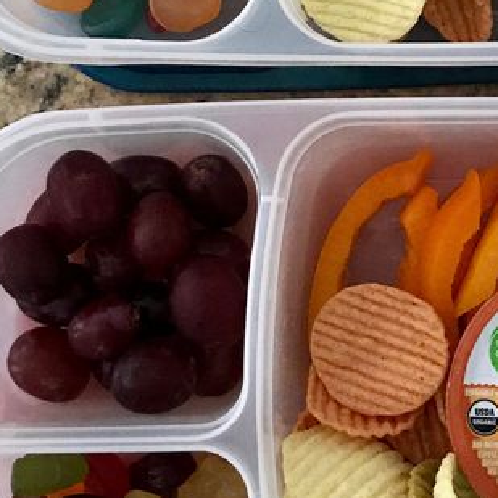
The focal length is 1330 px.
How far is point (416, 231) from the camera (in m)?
0.383
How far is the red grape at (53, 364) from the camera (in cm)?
36.6
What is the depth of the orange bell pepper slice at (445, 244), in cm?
37.7
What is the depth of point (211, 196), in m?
0.377
